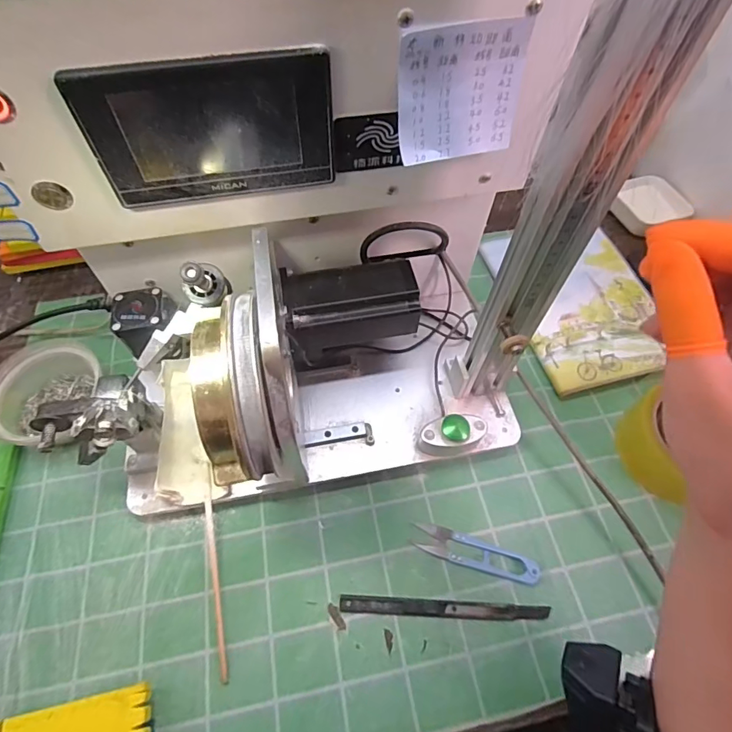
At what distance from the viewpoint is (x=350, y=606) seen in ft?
1.278

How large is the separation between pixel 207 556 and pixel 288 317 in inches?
8.03

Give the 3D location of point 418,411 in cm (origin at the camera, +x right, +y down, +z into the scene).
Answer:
(4.8, 3.9, 44.7)

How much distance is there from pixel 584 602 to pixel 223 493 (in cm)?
30.3

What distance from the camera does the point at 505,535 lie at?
0.416m

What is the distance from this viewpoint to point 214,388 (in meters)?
0.265

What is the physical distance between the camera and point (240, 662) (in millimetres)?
371

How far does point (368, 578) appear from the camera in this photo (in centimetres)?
40.0

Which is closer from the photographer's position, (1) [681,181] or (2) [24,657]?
(2) [24,657]

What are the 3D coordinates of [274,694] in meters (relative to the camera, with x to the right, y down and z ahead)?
(-0.068, 0.234, 0.365)

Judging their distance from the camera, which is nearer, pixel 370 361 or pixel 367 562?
pixel 367 562

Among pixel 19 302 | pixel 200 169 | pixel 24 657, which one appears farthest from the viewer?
pixel 19 302

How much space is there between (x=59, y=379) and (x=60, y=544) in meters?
0.160

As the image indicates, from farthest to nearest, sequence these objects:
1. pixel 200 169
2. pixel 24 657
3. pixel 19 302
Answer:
pixel 19 302
pixel 24 657
pixel 200 169

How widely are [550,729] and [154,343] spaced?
49.1 centimetres

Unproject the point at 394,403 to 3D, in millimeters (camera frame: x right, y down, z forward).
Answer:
(26, 31, 449)

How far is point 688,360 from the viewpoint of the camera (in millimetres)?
201

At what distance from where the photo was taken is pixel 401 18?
0.220m

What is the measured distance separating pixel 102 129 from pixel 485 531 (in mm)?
406

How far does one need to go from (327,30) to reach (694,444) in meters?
0.260

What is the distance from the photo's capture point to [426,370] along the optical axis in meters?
0.462

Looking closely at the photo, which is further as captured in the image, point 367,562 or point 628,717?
point 367,562

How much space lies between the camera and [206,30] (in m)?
0.210
